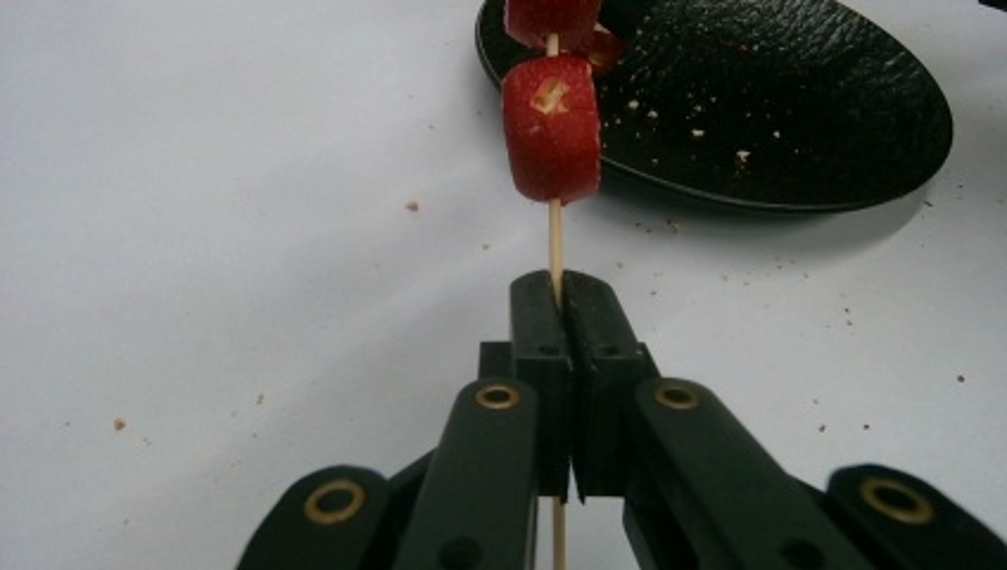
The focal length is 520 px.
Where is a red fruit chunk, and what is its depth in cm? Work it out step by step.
Pixel: (549, 108)
Endpoints: (545, 59), (557, 198)
Apparent size = √((557 − 545)² + (198 − 59)²) = 140 px
Real size ≈ 2.4 cm
Distance = focal length × real size ÷ apparent size = 520 × 2.4 ÷ 140 = 8.9 cm
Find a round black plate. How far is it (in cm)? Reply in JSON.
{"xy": [775, 110], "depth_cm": 22.9}
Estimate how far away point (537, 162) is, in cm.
9.1
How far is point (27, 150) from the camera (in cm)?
19.1
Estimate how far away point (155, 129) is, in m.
0.203
